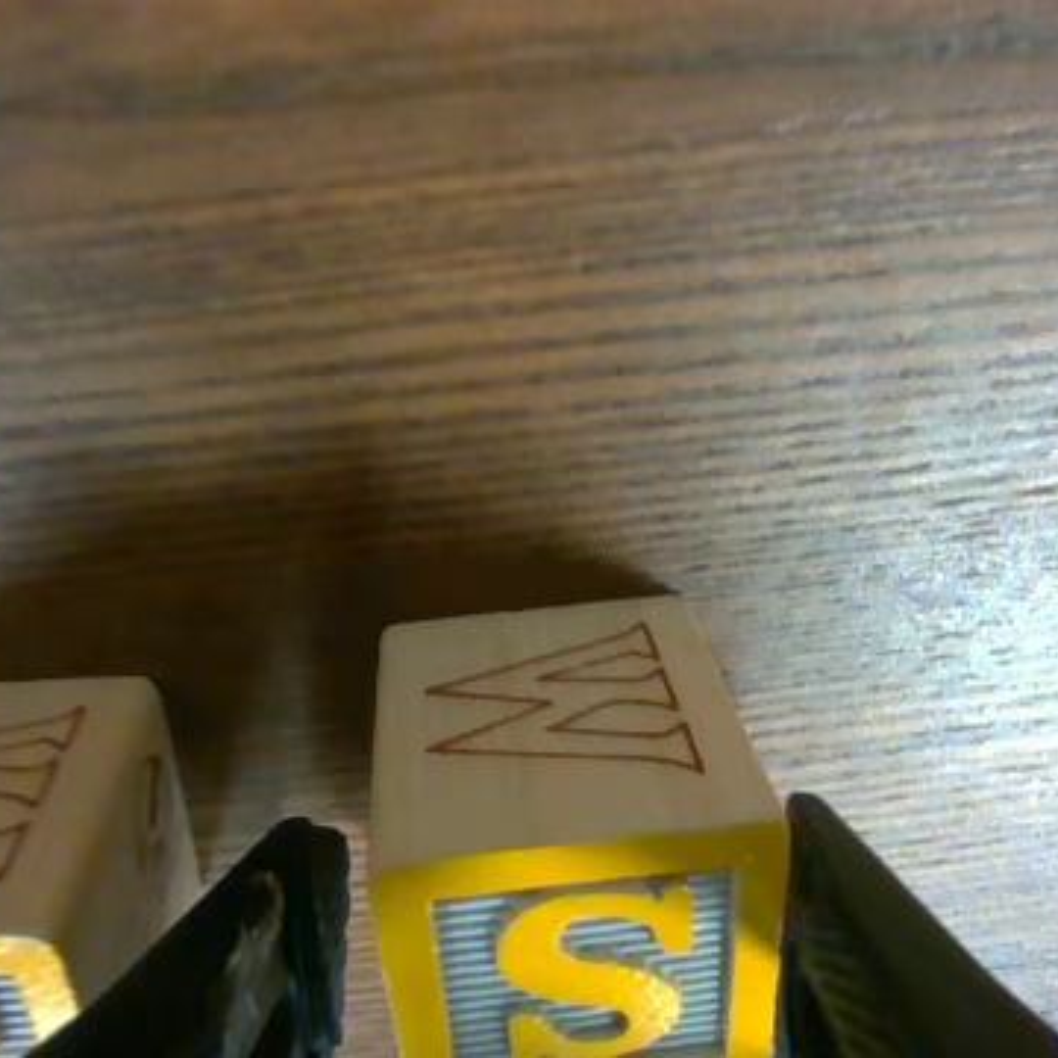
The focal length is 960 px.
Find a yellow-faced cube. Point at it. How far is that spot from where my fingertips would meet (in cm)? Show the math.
Where the fingertips would meet: at (516, 868), depth ≈ 9.5 cm
Yellow-faced cube: at (577, 818), depth ≈ 6.8 cm
Forward = object depth − fingertip depth = 6.8 − 9.5 = -2.7 cm
Right of the fingertips ≈ 0.5 cm
Down from the fingertips ≈ -1.3 cm
Straight-line distance = √(forward² + right² + down²) = √((-2.7)² + 0.5² + (-1.3)²) = 3.0 cm
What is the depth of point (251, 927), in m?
0.069
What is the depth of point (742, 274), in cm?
8.0
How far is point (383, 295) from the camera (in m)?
0.078
